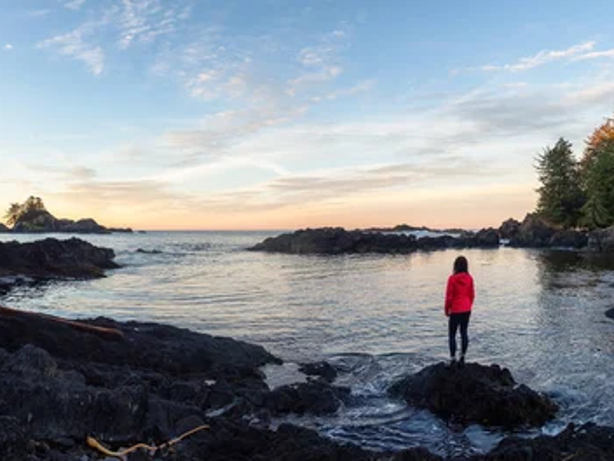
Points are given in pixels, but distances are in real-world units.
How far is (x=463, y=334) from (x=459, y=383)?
7.28 ft

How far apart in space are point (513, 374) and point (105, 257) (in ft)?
146

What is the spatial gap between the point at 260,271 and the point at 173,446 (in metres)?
37.2

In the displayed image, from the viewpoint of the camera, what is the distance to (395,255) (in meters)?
65.7

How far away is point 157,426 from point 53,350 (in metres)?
5.88

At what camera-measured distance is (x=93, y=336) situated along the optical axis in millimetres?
13561

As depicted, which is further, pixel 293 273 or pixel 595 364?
pixel 293 273

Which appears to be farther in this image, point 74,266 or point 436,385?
point 74,266

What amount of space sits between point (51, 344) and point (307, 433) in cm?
772

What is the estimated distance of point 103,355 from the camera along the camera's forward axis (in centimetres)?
1299

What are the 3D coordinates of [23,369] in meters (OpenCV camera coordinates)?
(-4.46, 2.19, 8.67)

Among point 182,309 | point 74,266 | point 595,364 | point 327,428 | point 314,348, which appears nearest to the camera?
point 327,428

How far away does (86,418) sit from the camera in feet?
26.0

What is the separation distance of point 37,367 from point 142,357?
4.23 meters

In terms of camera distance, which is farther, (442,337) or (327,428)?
(442,337)

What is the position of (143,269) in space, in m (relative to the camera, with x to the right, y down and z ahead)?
(-14.29, 3.45, 47.88)

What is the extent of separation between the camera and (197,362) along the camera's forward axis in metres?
13.4

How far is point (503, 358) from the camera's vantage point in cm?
1463

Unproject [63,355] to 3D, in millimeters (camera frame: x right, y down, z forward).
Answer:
(-5644, 2902, 12740)

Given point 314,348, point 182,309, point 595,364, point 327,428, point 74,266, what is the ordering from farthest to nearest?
point 74,266, point 182,309, point 314,348, point 595,364, point 327,428

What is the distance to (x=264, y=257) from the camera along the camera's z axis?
6472 cm

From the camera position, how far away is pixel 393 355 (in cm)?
1523

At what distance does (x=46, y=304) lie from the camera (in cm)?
2633
